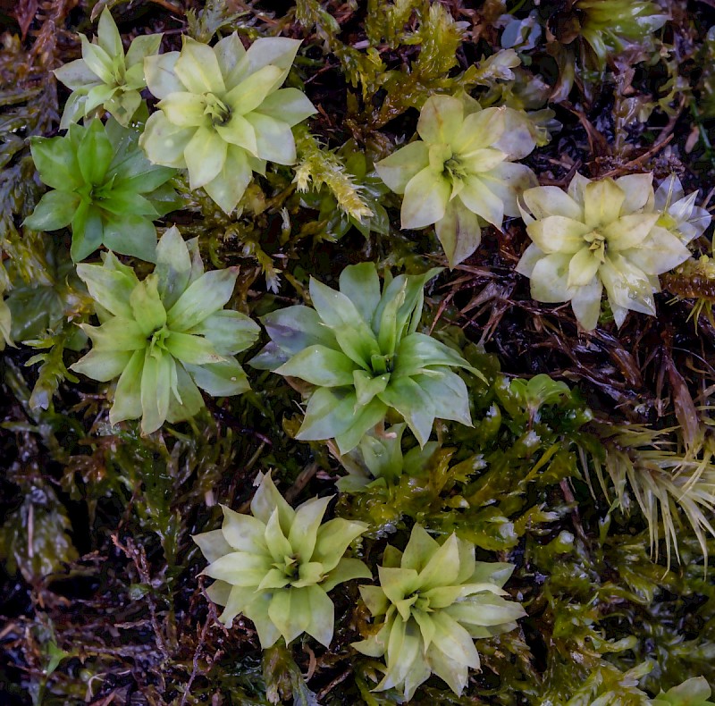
Q: Tell me the distance from the camera to the leafy rosette seen at (365, 357).
A: roughly 6.5 centimetres
Q: How far is point (175, 458) from where the picture was taken?
A: roughly 7.0 centimetres
Q: Checking: how far is point (135, 161) from my camera right now?
A: roughly 6.7 centimetres
Q: Is the separation between point (52, 532) and the camera under 12 centimetres? (Y/N)
A: Y
Q: Distance of point (336, 237) from the lens?
A: roughly 6.8 centimetres
